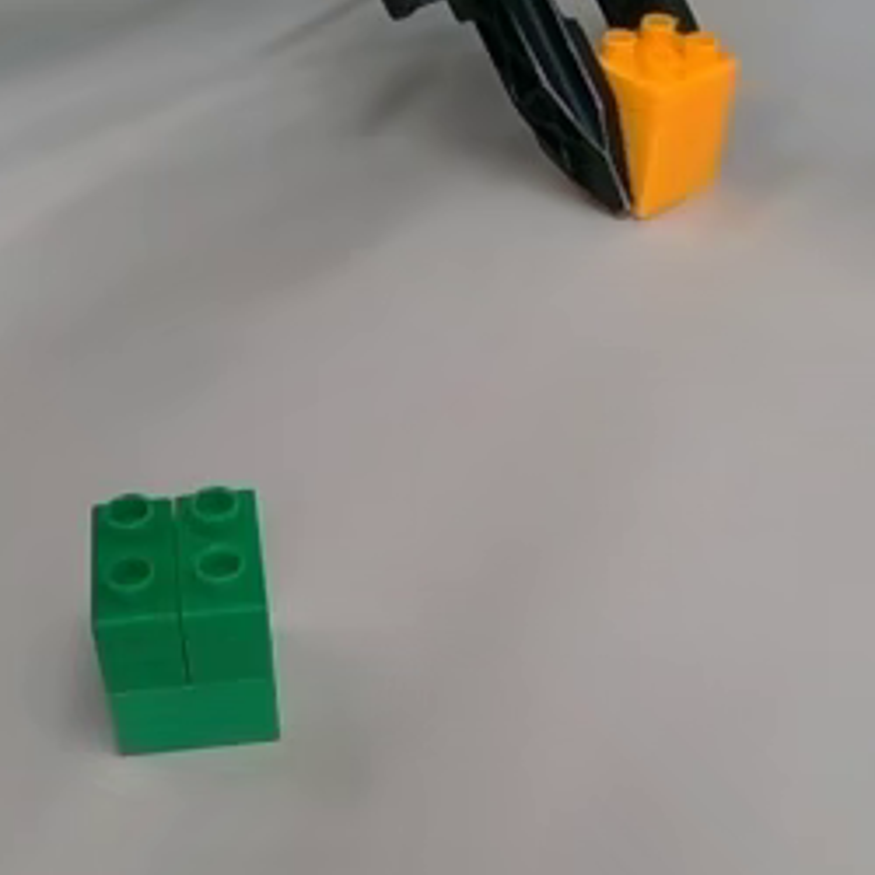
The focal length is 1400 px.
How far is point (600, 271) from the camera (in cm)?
36.1
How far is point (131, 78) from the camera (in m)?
0.44
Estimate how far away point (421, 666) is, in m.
0.27
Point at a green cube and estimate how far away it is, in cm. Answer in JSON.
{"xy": [197, 617], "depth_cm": 22.9}
